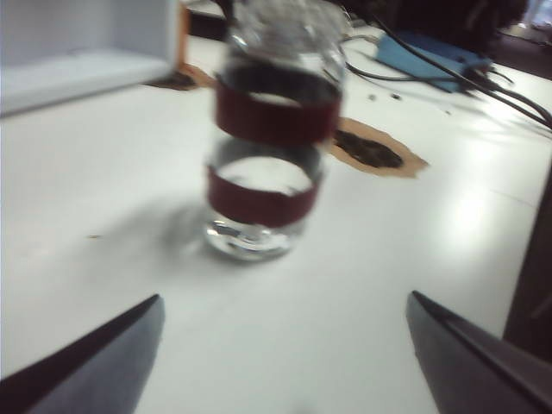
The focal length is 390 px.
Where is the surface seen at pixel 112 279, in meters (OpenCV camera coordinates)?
(-0.094, 0.039, 0.216)

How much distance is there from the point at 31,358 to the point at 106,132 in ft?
0.66

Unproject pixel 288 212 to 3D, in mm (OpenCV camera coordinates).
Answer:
(3, 2, 209)

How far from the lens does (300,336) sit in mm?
204

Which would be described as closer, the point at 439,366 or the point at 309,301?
the point at 439,366

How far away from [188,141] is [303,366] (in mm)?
215

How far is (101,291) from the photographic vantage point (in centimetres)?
20.9

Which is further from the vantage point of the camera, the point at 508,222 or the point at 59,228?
the point at 508,222

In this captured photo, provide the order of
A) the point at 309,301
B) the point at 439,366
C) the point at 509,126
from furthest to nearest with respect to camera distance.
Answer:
the point at 509,126 → the point at 309,301 → the point at 439,366

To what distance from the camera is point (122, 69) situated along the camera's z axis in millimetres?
375

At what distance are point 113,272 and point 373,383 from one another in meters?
0.15

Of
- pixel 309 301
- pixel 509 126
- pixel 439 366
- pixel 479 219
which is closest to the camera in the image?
pixel 439 366

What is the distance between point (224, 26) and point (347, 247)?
1.316 ft

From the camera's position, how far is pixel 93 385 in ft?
0.23

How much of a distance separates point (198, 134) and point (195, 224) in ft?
0.39

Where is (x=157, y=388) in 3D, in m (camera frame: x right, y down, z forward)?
(-0.055, 0.079, 0.173)

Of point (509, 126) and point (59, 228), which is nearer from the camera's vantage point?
point (59, 228)

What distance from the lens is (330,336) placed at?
20.7 centimetres

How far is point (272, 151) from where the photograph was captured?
0.18 m

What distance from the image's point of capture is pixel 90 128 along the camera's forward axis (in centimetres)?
32.9

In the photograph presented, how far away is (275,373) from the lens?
0.19m

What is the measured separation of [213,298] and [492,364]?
163 mm

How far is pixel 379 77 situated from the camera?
52.6 centimetres
